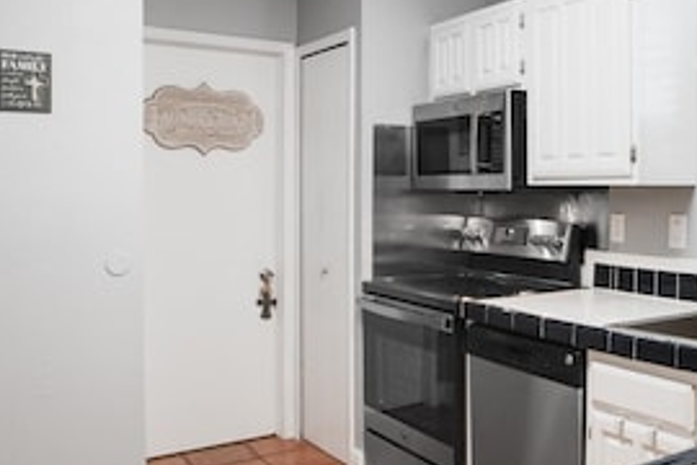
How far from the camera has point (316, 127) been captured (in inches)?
168

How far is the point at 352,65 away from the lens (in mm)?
3833

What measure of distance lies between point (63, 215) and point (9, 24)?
2.18 feet

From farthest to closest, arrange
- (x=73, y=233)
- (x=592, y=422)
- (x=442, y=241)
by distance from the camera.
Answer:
(x=442, y=241)
(x=73, y=233)
(x=592, y=422)

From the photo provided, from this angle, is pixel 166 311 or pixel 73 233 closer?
pixel 73 233

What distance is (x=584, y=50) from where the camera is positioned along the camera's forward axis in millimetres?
2817

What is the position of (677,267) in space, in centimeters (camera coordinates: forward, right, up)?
(280, 121, -13)

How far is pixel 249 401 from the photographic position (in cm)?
454

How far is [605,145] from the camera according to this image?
2.74 meters

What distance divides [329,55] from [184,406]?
1.91 metres

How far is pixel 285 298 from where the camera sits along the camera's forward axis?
4.50 metres

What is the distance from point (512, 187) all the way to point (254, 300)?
1810 millimetres

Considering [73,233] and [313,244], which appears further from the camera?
[313,244]

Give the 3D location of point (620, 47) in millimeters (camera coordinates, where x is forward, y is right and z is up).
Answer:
(2659, 948, 646)

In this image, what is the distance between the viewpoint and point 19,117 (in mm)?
3012

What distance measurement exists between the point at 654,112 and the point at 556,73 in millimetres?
460

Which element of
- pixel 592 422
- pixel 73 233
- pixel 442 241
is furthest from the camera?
pixel 442 241

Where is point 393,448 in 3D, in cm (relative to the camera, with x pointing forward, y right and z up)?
(354, 22, -92)

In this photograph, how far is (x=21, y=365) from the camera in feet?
10.0

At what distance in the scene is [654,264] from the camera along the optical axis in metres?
2.90

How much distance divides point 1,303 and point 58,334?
0.21 meters

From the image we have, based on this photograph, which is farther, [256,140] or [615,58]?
[256,140]

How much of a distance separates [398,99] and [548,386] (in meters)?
1.70
